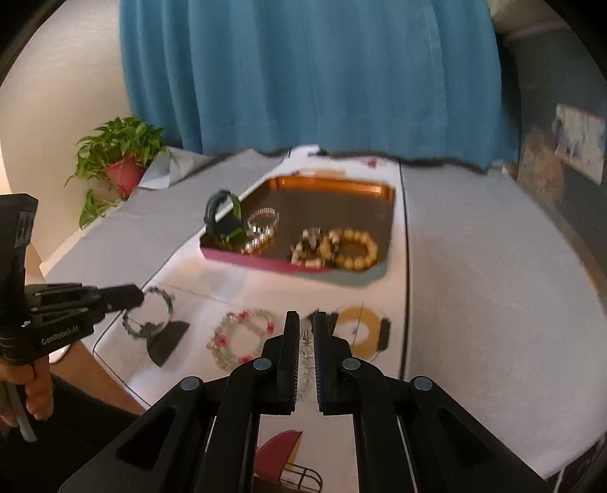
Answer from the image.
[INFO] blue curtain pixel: x=304, y=76
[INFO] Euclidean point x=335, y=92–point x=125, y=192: 732 millimetres.
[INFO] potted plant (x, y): x=121, y=167
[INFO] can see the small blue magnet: No.
